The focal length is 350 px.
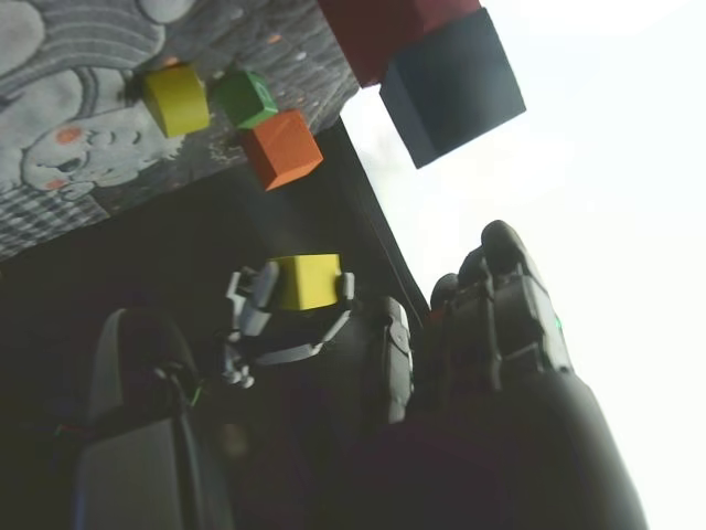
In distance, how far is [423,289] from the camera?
677mm

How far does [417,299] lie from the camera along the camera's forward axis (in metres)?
0.68
